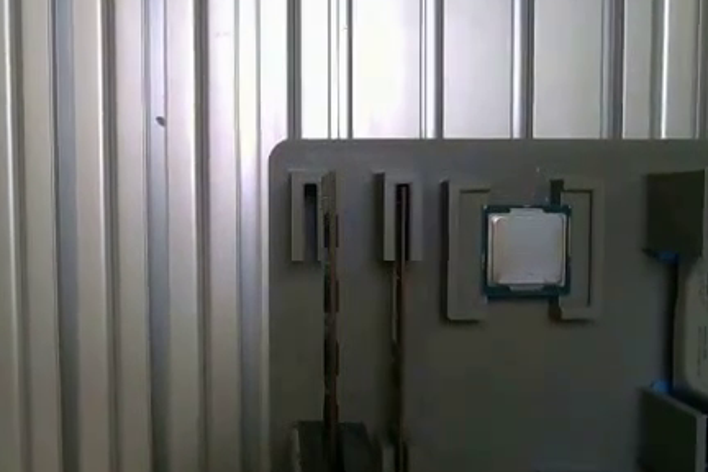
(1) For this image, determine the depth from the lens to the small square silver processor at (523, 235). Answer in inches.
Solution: 10.3 inches
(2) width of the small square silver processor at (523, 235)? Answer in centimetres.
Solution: 3.3 centimetres
